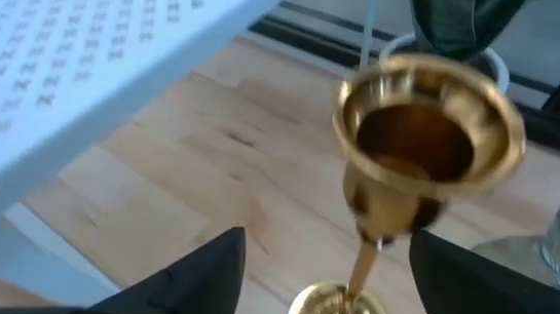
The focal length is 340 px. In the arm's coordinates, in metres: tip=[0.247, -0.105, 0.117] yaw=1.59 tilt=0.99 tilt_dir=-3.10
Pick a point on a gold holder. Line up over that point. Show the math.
Gold holder: pixel (427, 122)
Where the gripper would land: (330, 243)
Offset right in the picture ≈ 0.019 m
Offset up in the picture ≈ 0.004 m
Picture right, in the arm's axes = (cos(yaw), sin(yaw)) = (cos(1.59), sin(1.59)) = (-0.019, 1.000)
Picture up, in the arm's axes = (-sin(yaw), cos(yaw)) = (-1.000, -0.019)
Move = offset right * picture right + offset up * picture up = 0.019 * (-0.019, 1.000) + 0.004 * (-1.000, -0.019) = (-0.004, 0.019) m
Target = tip + move = (0.247, -0.105) + (-0.004, 0.019) = (0.243, -0.086) m
Distance to move = sqrt((-0.004)^2 + 0.019^2) = 0.019 m
Lined up already (within 0.02 m)? 0.019 < 0.02, so yes
